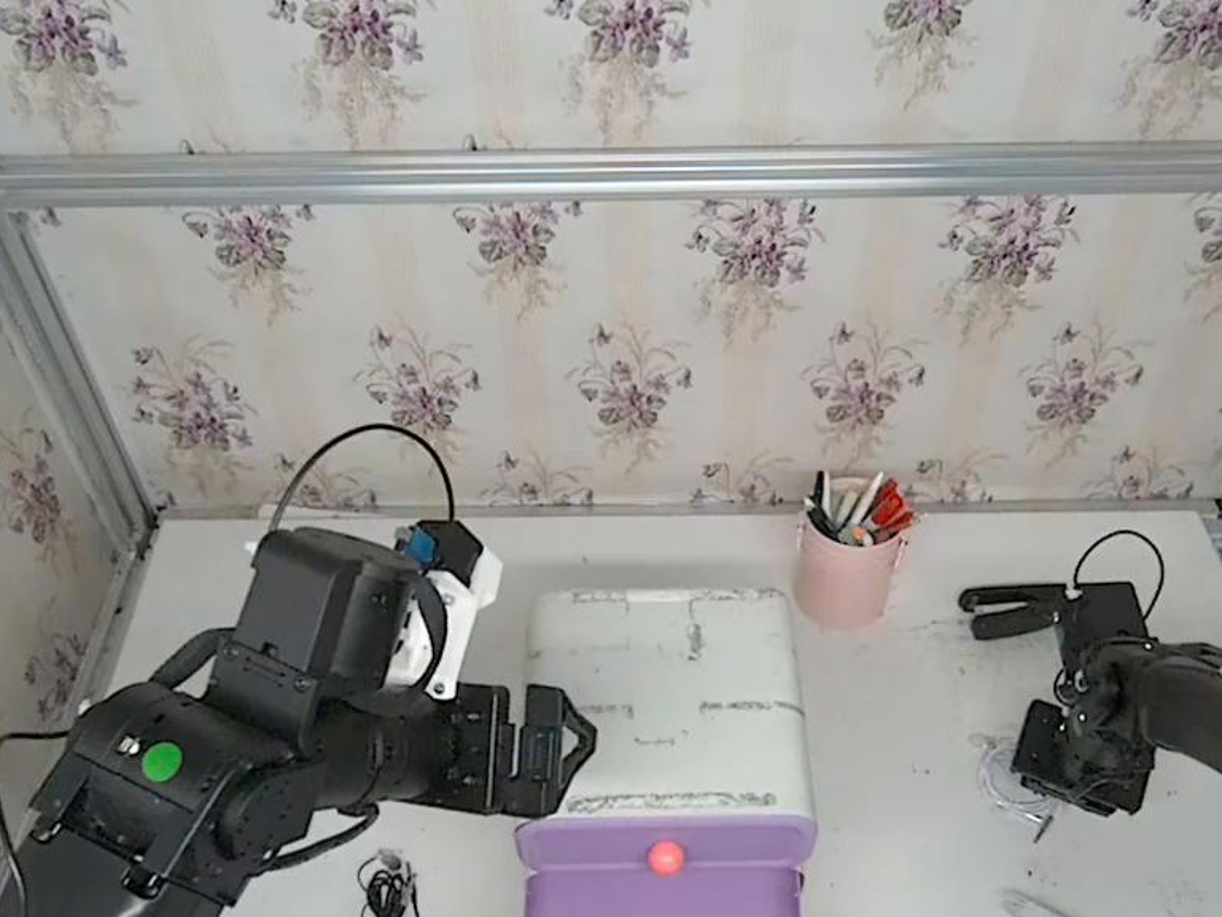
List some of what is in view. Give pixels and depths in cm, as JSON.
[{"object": "black stapler", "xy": [993, 610], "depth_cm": 111.8}, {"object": "white drawer cabinet", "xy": [692, 701], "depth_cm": 79.5}, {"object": "pink pen holder cup", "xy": [850, 537], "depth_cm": 104.4}]
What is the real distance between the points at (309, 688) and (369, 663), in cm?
3.6
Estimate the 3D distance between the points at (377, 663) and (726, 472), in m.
0.787
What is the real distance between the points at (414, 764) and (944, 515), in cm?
85.5
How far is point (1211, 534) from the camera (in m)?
1.236
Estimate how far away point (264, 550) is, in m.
0.485
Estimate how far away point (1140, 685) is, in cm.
74.2
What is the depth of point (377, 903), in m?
0.939
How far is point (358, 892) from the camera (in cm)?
94.4
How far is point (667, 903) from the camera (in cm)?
85.8
